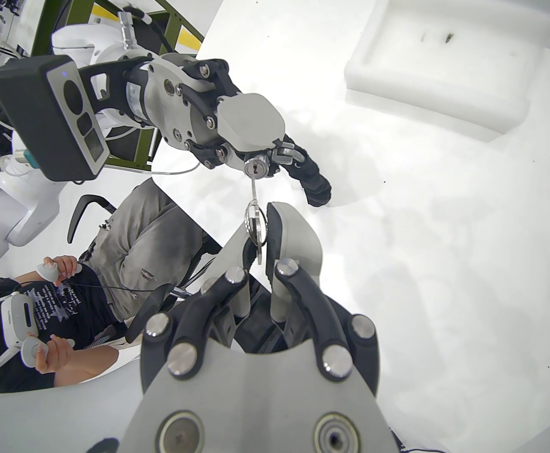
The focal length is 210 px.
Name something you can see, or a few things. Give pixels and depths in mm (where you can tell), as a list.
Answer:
- keyhole (255, 167): 151 mm
- key ring (253, 221)

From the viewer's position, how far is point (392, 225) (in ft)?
1.11

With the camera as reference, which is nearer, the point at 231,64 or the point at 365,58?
the point at 365,58

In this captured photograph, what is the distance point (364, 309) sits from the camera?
1.191ft

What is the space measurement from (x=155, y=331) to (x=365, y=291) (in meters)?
0.37

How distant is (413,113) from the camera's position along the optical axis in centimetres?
31.6

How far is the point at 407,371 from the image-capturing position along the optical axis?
33.2 cm

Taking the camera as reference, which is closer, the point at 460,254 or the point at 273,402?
the point at 273,402

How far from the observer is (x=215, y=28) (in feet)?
1.57

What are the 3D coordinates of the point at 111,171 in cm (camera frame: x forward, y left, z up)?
(186.9, 148.0, 47.2)

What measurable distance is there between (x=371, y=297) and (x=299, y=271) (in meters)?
0.34

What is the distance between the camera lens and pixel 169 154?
1.859 feet

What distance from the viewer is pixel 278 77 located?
414 mm

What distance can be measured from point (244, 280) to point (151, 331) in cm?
3.7

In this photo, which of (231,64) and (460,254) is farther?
(231,64)

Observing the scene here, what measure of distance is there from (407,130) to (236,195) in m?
0.35

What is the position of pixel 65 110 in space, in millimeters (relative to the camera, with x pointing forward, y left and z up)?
(100, 108, 60)

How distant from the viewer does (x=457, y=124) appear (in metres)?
0.29
